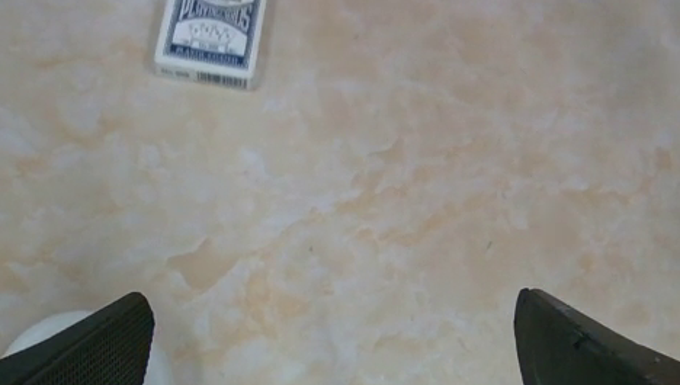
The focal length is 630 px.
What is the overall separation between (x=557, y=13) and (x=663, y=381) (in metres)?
0.469

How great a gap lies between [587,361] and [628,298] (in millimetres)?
366

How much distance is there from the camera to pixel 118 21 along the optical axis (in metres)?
0.432

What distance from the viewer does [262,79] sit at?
437mm

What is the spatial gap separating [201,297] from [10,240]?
11.7 centimetres

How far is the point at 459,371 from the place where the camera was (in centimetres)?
39.2

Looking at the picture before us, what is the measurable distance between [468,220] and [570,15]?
20.4cm

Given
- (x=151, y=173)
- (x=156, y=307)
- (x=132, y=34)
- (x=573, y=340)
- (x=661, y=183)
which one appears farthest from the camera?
(x=661, y=183)

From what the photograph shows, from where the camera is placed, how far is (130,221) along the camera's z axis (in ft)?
1.265

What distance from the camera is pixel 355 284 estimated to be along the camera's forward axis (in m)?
0.399

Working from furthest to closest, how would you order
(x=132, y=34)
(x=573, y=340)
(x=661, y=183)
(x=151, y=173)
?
(x=661, y=183), (x=132, y=34), (x=151, y=173), (x=573, y=340)

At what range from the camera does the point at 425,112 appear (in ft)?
1.485

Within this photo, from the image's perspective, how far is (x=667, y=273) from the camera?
44.5 cm

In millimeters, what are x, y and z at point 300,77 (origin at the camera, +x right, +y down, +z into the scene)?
(-28, -80, 443)

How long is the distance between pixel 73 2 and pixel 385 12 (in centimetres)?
22.1

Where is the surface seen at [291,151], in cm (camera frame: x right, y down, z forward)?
(-3.3, -2.7, 42.2)

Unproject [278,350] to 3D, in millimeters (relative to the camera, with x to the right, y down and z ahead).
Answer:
(-37, 96, 375)

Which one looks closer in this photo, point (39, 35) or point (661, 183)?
point (39, 35)

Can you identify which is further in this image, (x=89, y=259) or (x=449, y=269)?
(x=449, y=269)

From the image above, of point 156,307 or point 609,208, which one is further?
point 609,208

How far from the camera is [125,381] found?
0.415ft

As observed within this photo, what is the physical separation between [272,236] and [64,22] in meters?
0.202

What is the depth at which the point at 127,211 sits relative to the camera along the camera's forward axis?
0.387 m
